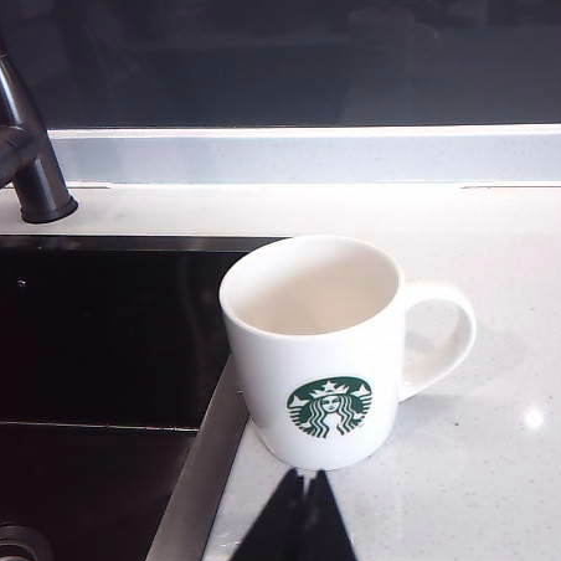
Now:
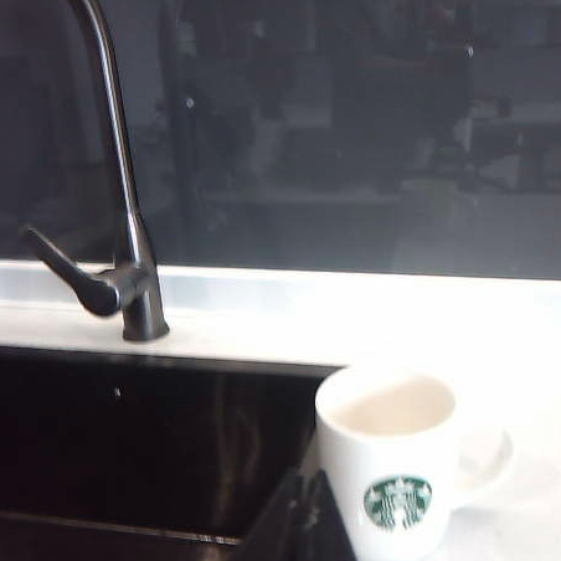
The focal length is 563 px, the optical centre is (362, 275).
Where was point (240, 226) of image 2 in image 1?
[146, 73]
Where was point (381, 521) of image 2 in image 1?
[312, 429]
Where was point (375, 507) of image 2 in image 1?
[302, 415]
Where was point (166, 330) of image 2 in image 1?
[74, 205]
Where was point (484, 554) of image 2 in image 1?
[437, 449]
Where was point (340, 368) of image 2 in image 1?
[276, 240]
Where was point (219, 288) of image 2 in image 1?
[131, 152]
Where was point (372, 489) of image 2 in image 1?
[297, 398]
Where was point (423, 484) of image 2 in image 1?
[360, 385]
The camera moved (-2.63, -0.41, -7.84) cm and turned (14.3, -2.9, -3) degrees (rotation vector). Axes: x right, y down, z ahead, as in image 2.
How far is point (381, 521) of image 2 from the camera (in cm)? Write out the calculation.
Same point in image 1: (312, 429)
Lens distortion: small
With the camera's turn undone = (312, 429) rotated by (-14.3, 2.9, 3) degrees = (324, 591)
Shift in y = 591 − 521 = 70 px
Pixels from centre = 591 − 275 = 316 px
Depth = (focal length × move down − pixels from centre × move ahead) ÷ shift = (563 × (-0.41) − 316 × (-7.84)) ÷ 70 = (-230.83 − (-2477.44)) ÷ 70 = 2246.61 ÷ 70 = 32.1 cm
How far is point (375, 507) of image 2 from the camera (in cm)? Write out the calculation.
Same point in image 1: (302, 415)
Lens distortion: small
With the camera's turn undone = (302, 415) rotated by (-14.3, 2.9, 3) degrees = (314, 573)
Shift in y = 573 − 507 = 66 px
Pixels from centre = 573 − 275 = 298 px
Depth = (focal length × move down − pixels from centre × move ahead) ÷ shift = (563 × (-0.41) − 298 × (-7.84)) ÷ 66 = (-230.83 − (-2336.32)) ÷ 66 = 2105.49 ÷ 66 = 31.9 cm
